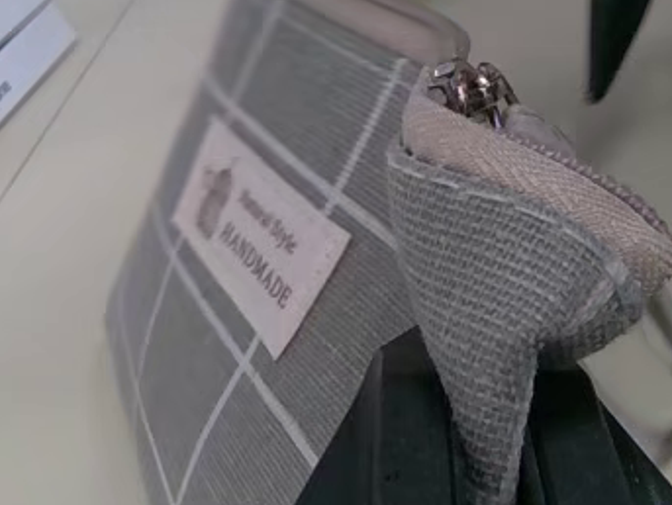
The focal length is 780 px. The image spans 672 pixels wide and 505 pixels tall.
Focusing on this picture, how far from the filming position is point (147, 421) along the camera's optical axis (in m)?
0.192

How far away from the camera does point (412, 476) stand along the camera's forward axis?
2.46 inches

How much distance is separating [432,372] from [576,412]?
0.55 inches

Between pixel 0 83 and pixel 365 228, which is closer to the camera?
pixel 365 228

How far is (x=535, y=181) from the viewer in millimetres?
66

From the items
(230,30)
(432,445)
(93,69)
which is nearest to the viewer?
(432,445)

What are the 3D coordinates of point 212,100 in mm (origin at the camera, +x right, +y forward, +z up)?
(-30, 192, 37)

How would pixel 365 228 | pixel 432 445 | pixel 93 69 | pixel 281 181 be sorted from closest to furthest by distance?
pixel 432 445
pixel 365 228
pixel 281 181
pixel 93 69

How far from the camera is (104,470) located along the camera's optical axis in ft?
0.651

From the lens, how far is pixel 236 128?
177mm

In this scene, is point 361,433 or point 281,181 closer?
point 361,433

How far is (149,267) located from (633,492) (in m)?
0.169

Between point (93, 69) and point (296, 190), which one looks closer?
point (296, 190)

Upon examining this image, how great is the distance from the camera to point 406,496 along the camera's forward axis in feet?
0.199

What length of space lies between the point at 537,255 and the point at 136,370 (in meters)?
0.162

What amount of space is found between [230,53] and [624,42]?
9.1cm

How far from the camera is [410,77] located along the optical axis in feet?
0.416

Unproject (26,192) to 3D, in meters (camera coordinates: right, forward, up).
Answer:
(-0.150, 0.388, 0.029)

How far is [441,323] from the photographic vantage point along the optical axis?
7.0 cm

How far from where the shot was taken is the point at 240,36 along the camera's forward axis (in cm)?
18.6

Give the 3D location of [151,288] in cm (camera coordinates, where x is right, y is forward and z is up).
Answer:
(-4.8, 20.7, -1.0)
